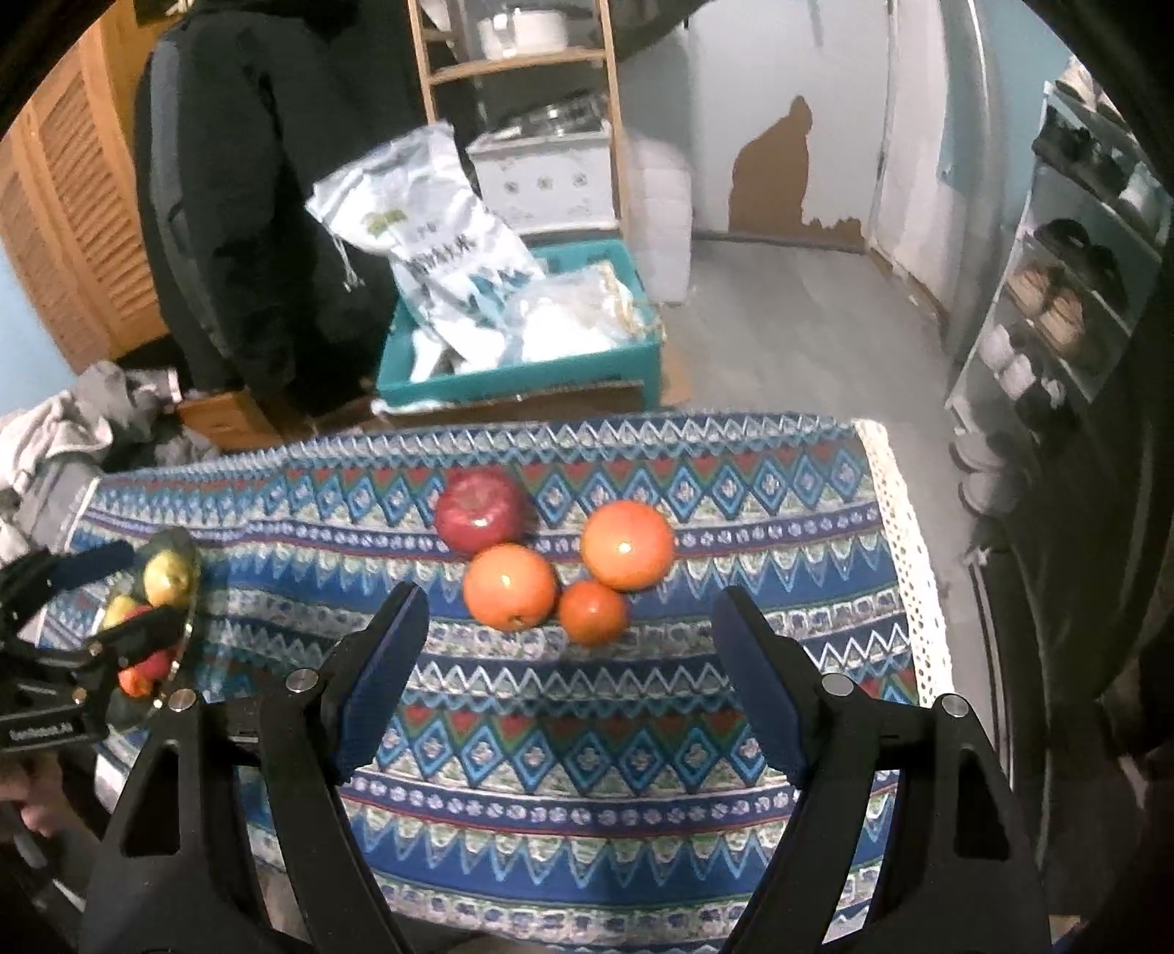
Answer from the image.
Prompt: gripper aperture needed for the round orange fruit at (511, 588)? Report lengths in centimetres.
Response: 6.2 cm

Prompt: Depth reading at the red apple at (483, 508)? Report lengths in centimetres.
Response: 31.2 cm

